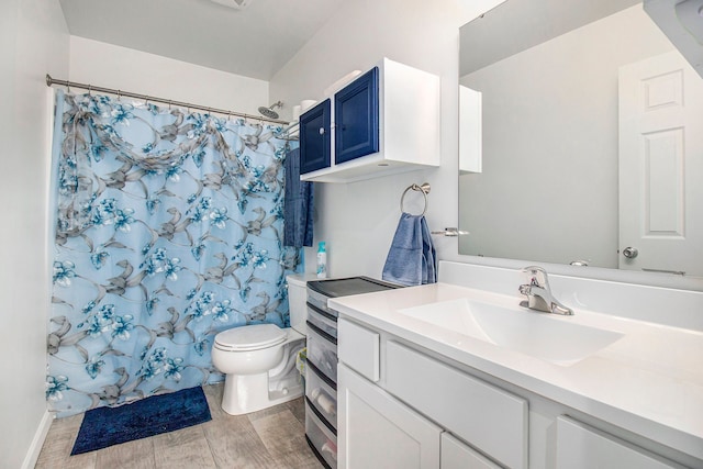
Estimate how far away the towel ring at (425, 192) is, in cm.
147.4
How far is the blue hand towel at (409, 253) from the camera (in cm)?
139.7
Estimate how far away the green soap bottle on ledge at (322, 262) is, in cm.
216.8
